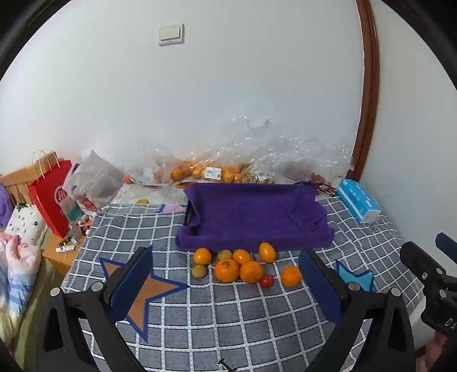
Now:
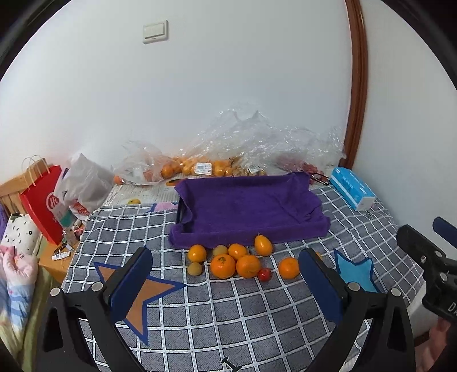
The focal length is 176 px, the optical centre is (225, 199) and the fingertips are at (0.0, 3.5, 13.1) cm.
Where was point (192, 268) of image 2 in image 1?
[196, 270]
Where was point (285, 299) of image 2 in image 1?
[285, 306]
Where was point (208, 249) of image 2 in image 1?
[213, 253]
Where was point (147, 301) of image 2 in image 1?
[149, 299]
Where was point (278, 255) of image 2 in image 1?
[281, 262]
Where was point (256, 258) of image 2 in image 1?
[259, 265]
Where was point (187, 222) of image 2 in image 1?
[194, 225]
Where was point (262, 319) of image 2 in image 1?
[261, 324]
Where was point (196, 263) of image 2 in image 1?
[201, 266]
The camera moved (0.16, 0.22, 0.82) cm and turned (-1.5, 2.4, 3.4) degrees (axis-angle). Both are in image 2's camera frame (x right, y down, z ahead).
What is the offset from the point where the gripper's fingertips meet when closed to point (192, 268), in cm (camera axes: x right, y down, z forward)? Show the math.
Same point in image 1: (196, 270)
Lens distortion: small
Without the rotation = (196, 270) rotated by (1.5, -2.4, -3.4) degrees = (193, 267)
Parallax in x = 193 − 192 = 1 px, too small to triangulate
Estimated depth ≈ 28.4 cm
Right of the camera ≈ -5.8 cm
Down from the camera ≈ 11.8 cm
From the fingertips = (right, down, depth) − fingertips = (-5.8, 11.8, 28.4) − (0.0, 3.5, 13.1) = (-5.8, 8.3, 15.3) cm
Between the fingers? no
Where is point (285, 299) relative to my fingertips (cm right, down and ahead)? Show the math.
Same point in image 1: (285, 306)
Lens distortion: too large to triangulate
Estimated depth ≈ 24.3 cm
Right of the camera ≈ 9.8 cm
Down from the camera ≈ 16.3 cm
From the fingertips = (right, down, depth) − fingertips = (9.8, 16.3, 24.3) − (0.0, 3.5, 13.1) = (9.8, 12.8, 11.2) cm
Between the fingers? no
